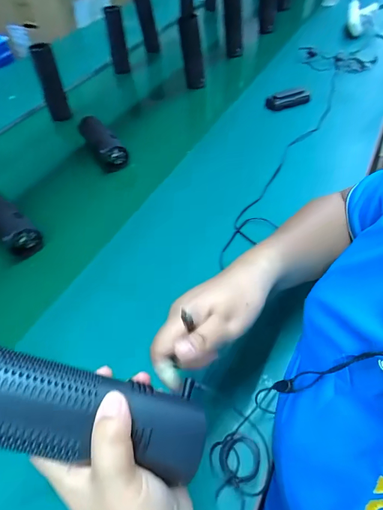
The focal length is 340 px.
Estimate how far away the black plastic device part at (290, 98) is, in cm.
82.4
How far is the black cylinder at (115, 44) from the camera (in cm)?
104.2
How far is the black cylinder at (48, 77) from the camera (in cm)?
86.2
